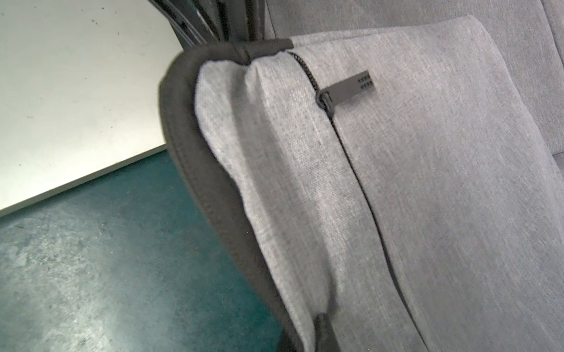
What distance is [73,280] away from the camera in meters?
0.180

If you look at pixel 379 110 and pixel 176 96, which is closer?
pixel 176 96

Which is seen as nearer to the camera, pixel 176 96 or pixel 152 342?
pixel 176 96

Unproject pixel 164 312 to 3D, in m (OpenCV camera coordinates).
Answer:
(-0.086, 0.094, 0.185)

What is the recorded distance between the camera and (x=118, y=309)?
0.180 metres

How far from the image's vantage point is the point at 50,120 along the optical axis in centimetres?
20.5

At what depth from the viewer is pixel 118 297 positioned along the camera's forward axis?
182mm

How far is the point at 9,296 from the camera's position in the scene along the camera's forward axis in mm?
171

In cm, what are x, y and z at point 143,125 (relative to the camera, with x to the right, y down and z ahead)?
(-11.3, -3.8, 21.7)

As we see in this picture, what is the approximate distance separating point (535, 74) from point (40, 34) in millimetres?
466

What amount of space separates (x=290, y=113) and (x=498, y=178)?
0.178 m

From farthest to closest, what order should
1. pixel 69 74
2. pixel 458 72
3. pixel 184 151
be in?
1. pixel 69 74
2. pixel 458 72
3. pixel 184 151

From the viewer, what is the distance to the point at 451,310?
0.447ft

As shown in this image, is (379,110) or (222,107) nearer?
(222,107)

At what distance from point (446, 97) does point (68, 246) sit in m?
0.287

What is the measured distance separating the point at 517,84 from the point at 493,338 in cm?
23.3

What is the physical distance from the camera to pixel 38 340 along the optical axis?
16.7 centimetres

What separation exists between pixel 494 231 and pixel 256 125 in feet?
0.591

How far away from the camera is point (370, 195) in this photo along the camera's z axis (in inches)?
4.84

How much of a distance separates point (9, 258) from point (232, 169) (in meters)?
0.198

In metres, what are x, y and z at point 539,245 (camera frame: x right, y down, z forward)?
(0.199, 0.051, 0.181)

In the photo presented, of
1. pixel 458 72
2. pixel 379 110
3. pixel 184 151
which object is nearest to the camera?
pixel 184 151

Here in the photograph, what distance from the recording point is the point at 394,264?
124 millimetres
